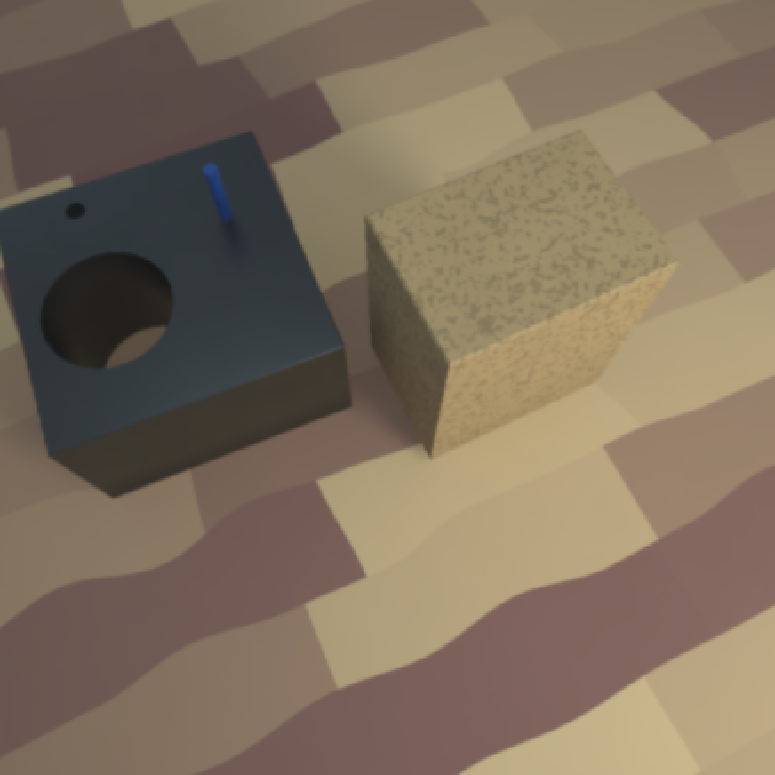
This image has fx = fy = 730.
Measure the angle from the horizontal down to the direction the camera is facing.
Roughly 69 deg
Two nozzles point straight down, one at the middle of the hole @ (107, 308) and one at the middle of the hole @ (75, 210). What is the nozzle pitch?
Roughly 1.8 inches
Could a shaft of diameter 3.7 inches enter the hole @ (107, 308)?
No
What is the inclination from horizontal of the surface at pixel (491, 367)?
Roughly 90 deg
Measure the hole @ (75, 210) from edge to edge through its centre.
Roughly 0.3 inches
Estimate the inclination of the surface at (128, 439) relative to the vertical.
Roughly 0 deg
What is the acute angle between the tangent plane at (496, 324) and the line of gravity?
Roughly 90 deg
